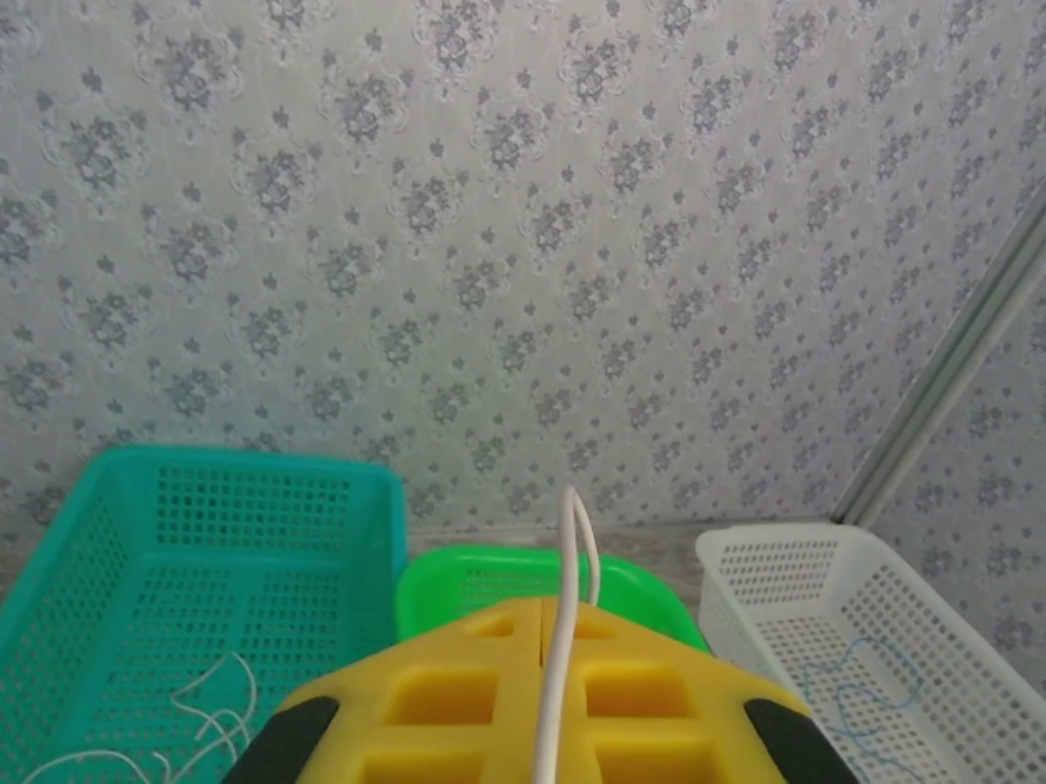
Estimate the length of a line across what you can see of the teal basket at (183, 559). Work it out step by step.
Actual size ≈ 24.0 cm
Opposite edges: (202, 449), (202, 747)
Size in pixels = 747 - 449 = 298 px
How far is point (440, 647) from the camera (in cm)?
7.4
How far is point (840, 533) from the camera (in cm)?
73.3
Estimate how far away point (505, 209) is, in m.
0.553
